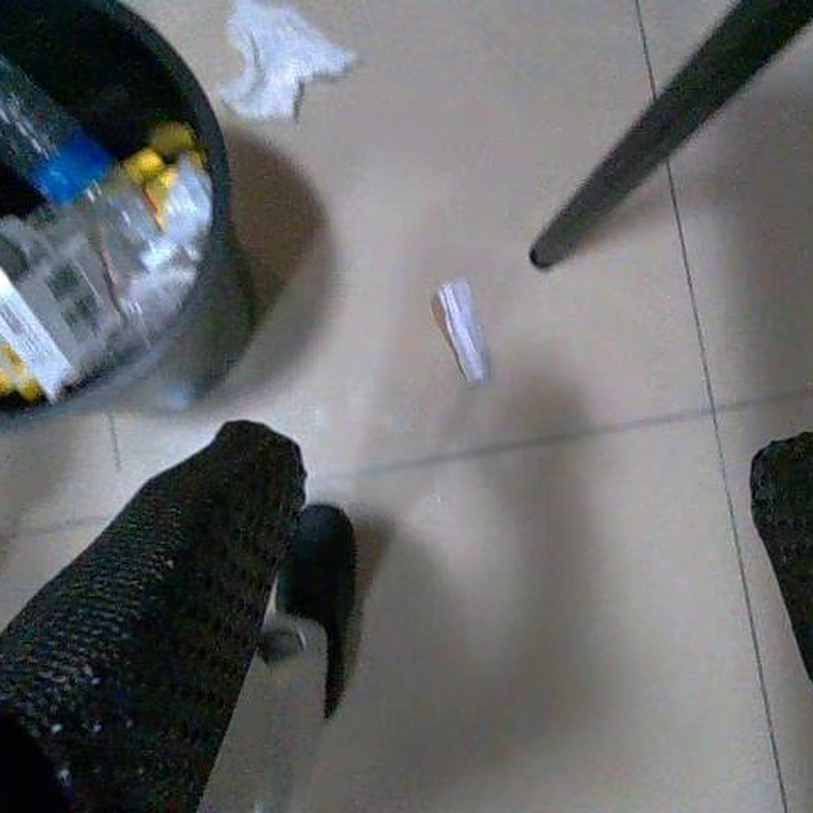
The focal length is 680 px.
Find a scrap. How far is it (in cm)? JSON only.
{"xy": [461, 327], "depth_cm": 62.1}
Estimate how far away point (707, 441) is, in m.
0.66
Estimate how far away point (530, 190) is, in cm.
64.8
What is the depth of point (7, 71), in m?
0.43
